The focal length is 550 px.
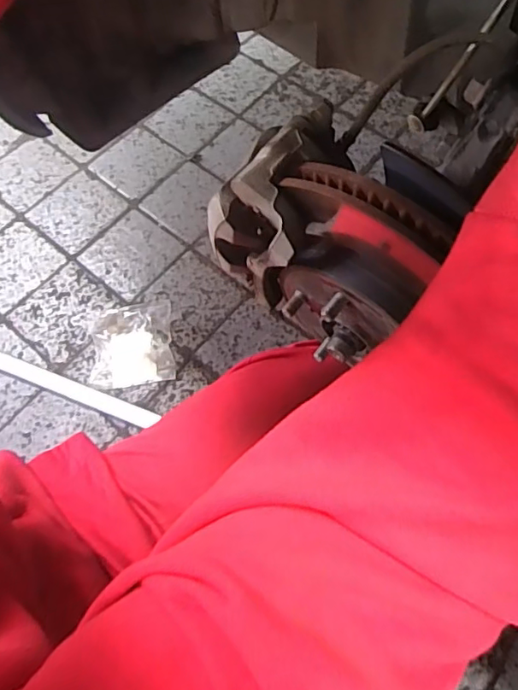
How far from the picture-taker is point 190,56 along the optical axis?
2.274 ft

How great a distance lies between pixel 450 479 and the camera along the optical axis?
192 millimetres

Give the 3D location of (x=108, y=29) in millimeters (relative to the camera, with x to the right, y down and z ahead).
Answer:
(-172, -361, 588)

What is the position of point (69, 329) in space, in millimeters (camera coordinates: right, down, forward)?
(-316, -38, 978)

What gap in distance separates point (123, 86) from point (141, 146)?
19.07 inches

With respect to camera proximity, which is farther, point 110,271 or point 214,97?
point 214,97

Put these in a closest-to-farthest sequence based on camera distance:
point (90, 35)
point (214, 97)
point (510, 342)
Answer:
point (510, 342) → point (90, 35) → point (214, 97)

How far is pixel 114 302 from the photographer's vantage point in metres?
0.995

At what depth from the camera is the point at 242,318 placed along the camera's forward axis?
0.974 metres

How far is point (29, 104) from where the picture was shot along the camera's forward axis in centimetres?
57.0

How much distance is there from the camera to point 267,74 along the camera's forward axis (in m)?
1.178

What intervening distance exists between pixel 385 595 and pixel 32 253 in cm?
98.7

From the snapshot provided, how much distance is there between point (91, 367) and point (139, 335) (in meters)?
0.089

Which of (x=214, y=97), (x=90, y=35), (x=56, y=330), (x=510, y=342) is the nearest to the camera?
(x=510, y=342)

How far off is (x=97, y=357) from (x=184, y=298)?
169mm

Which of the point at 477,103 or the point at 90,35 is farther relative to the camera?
the point at 90,35

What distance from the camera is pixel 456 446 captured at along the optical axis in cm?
19.2

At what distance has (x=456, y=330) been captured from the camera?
0.191 metres

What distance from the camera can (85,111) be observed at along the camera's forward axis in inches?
24.74

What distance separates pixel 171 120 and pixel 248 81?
200 mm

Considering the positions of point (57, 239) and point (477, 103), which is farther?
point (57, 239)

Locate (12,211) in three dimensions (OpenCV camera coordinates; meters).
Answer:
(-0.465, -0.264, 1.066)

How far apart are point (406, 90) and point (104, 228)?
62.3 centimetres
